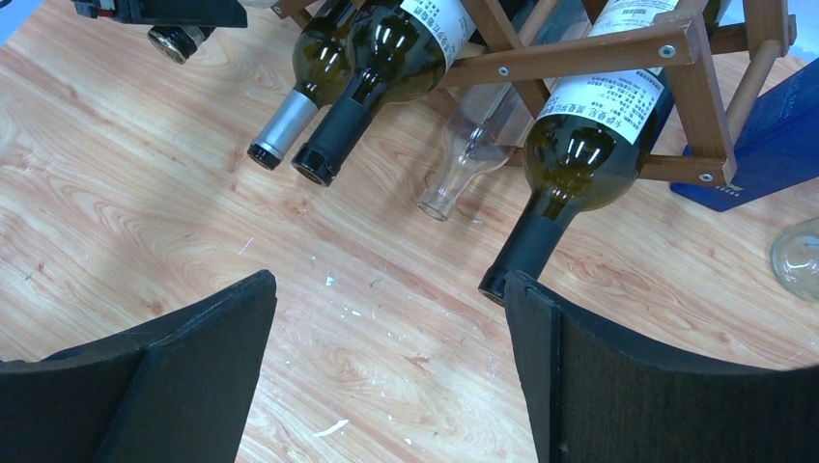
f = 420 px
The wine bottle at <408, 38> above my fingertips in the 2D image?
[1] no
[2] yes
[2]
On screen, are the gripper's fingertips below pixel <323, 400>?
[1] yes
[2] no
[2]
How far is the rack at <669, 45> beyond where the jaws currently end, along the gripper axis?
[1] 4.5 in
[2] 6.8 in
[1]
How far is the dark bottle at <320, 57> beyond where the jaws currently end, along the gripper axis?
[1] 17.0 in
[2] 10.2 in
[2]
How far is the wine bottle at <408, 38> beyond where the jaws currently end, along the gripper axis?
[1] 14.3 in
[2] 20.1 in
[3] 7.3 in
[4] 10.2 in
[3]
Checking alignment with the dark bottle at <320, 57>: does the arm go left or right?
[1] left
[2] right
[1]
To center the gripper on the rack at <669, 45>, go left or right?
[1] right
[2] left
[1]
